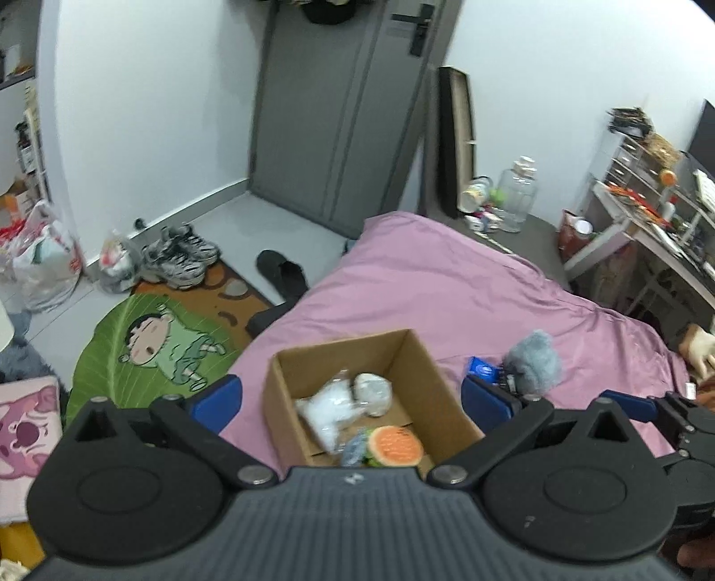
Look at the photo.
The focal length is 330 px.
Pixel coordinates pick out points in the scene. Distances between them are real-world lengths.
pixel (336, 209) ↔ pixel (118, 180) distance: 94.3cm
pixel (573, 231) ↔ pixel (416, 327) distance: 67.7cm
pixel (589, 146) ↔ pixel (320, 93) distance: 105.8cm
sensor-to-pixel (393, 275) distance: 56.1cm
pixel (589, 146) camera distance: 83.5cm
